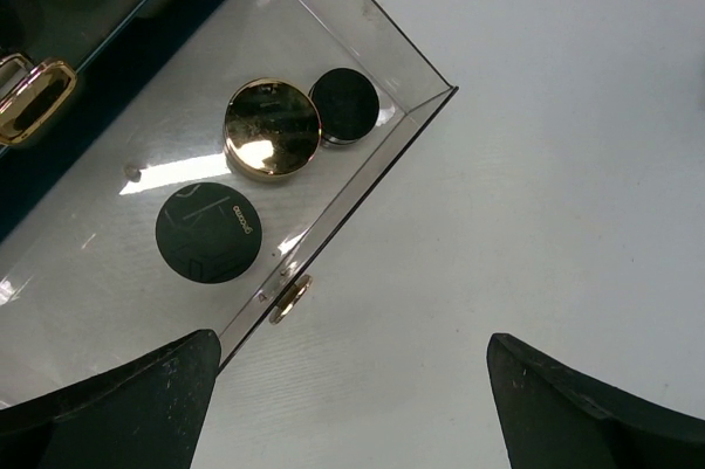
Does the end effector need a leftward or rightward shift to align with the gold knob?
left
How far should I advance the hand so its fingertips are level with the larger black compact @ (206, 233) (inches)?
4.7 inches
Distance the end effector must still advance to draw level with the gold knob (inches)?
3.6 inches
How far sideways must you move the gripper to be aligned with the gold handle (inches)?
4.7 inches left
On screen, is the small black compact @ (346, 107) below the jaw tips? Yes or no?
no
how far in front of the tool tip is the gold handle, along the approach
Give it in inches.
3.0 inches
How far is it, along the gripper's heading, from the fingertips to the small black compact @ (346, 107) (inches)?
7.4 inches
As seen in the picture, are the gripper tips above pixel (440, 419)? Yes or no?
yes
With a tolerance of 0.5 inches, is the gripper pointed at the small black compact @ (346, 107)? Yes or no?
no
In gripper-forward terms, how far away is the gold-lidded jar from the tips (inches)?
6.1 inches
